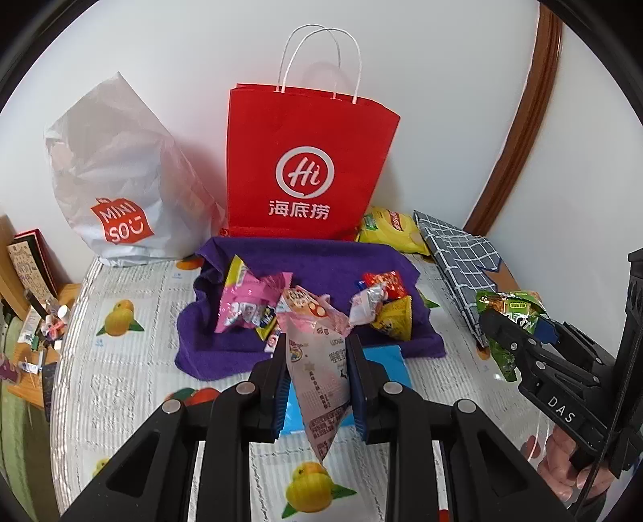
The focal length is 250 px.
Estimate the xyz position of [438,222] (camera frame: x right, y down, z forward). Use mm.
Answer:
(318, -150, 584)

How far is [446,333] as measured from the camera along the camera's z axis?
0.381 m

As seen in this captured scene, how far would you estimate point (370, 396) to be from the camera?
0.236 feet

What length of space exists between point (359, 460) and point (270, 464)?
0.337 feet

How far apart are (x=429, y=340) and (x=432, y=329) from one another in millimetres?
20

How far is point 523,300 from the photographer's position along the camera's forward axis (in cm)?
13.1

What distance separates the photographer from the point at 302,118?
266 millimetres

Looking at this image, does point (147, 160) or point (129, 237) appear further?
point (129, 237)

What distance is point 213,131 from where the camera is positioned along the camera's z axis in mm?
346

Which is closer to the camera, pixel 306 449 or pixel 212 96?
pixel 306 449

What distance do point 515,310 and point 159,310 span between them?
16.02 inches

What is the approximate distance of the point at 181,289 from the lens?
0.336m

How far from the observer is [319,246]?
1.380 feet

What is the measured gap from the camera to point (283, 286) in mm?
333

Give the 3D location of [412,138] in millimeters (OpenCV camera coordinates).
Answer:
(201, -301, 437)

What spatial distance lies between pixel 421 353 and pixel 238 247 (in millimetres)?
334

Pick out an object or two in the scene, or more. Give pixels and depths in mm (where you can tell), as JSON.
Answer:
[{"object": "table", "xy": [120, 385], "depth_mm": 217}, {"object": "white plastic bag", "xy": [120, 176], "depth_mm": 208}, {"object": "purple towel", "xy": [314, 257], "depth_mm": 429}, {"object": "white wall", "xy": [422, 60]}, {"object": "red paper bag", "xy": [309, 160], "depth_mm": 315}, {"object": "pale pink snack packet", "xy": [321, 373]}]

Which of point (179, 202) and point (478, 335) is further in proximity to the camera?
point (478, 335)
